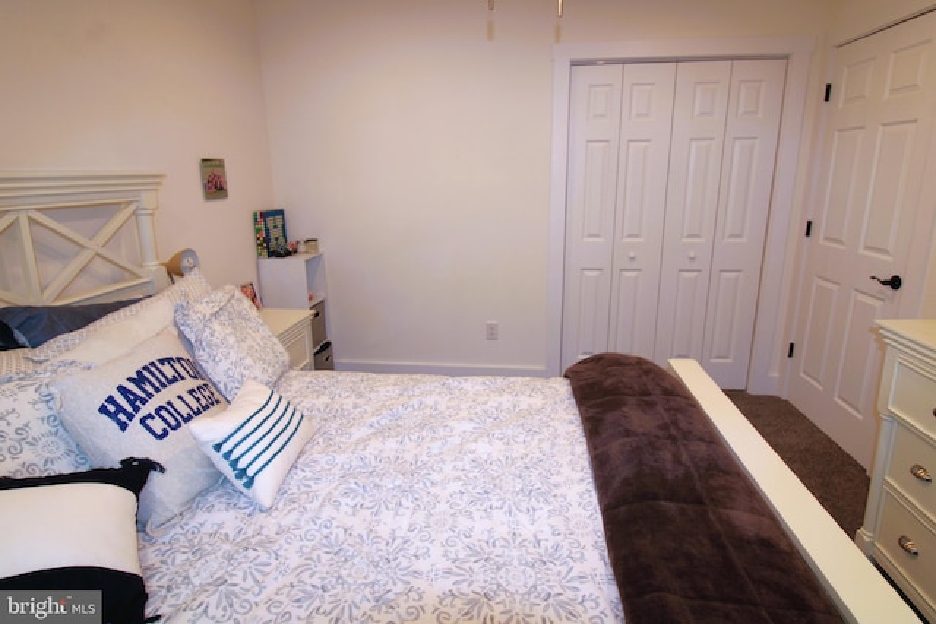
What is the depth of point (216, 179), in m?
2.71
